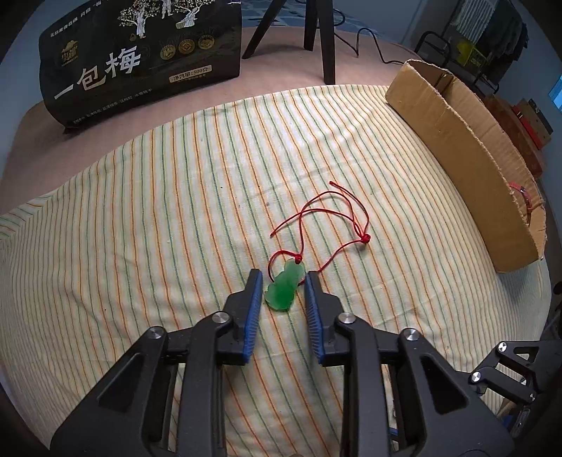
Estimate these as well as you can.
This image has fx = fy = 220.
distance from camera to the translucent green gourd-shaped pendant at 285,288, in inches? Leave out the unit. 4.8
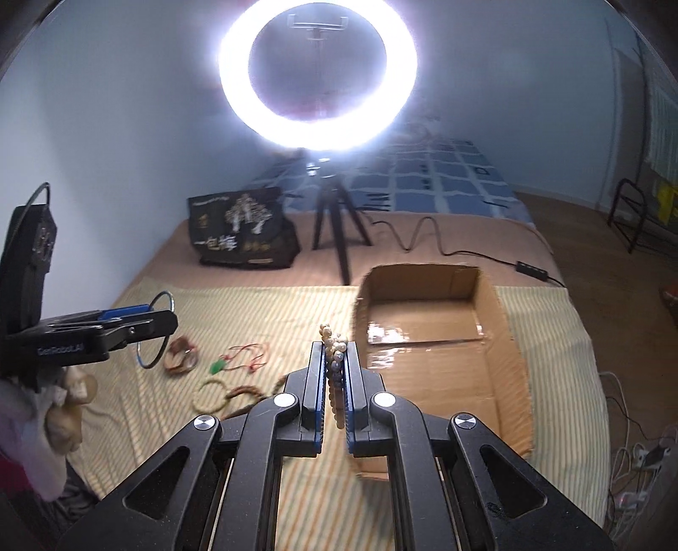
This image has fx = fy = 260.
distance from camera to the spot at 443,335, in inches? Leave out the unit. 12.5
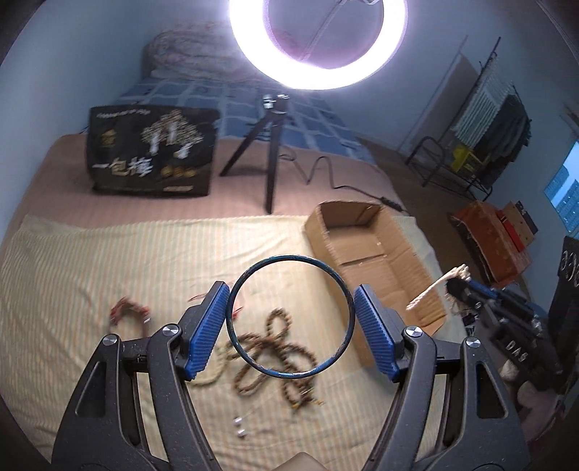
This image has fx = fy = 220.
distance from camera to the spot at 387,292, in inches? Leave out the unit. 14.2
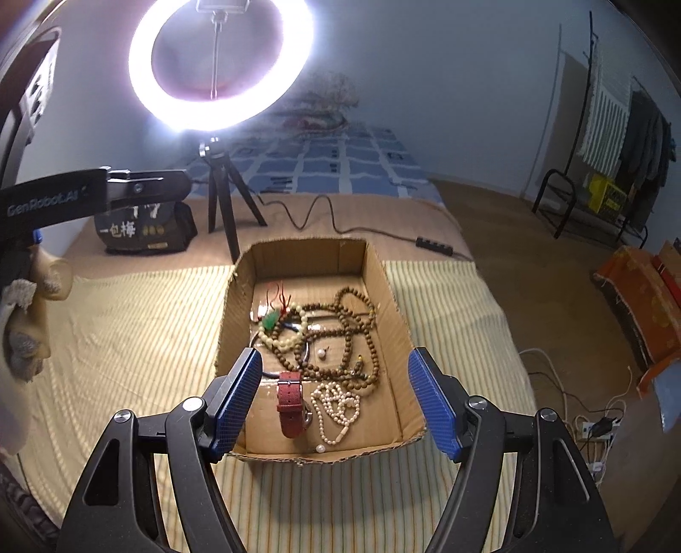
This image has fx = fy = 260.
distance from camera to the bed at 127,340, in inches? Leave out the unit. 11.1
